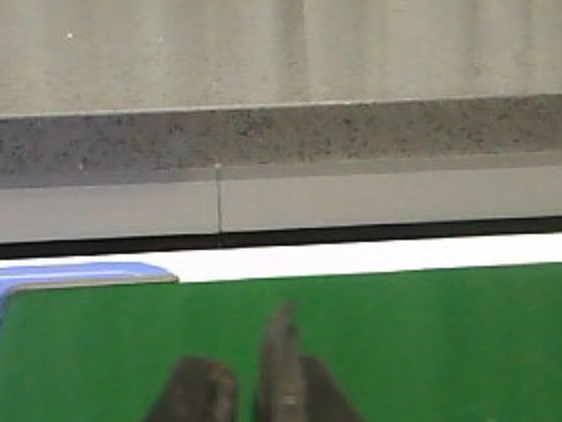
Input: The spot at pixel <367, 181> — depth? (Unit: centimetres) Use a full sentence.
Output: The range from the camera to the spot at pixel <367, 181> is 62.4 cm.
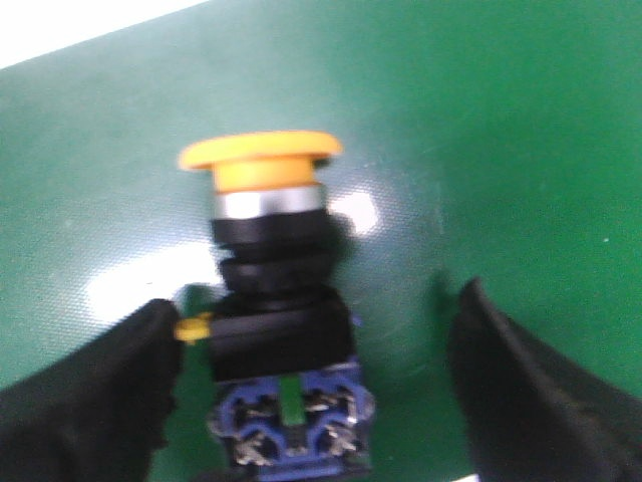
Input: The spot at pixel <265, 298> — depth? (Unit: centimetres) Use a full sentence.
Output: The range from the camera to the spot at pixel <265, 298> is 11.6 cm.
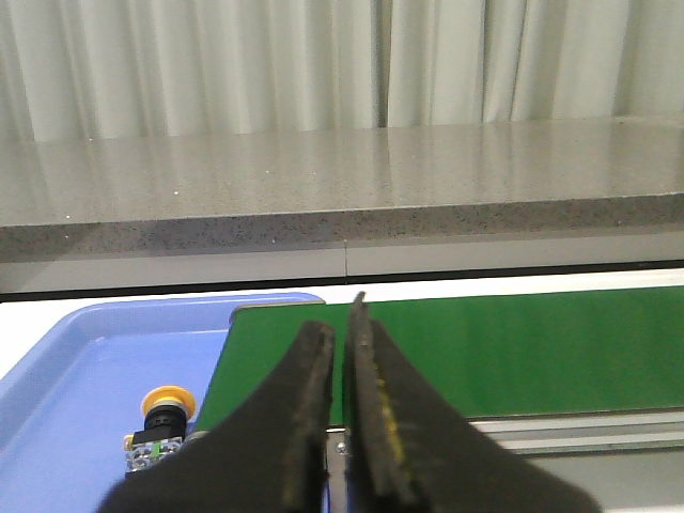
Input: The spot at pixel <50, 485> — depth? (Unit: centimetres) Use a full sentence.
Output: The range from the camera to the spot at pixel <50, 485> is 36.3 cm.
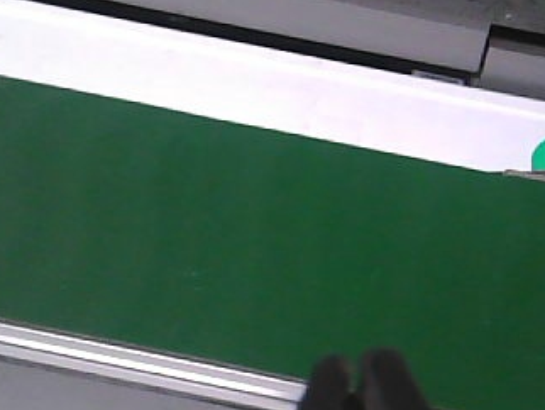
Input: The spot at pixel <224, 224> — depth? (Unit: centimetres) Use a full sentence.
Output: The range from the camera to the spot at pixel <224, 224> is 37.5 cm.
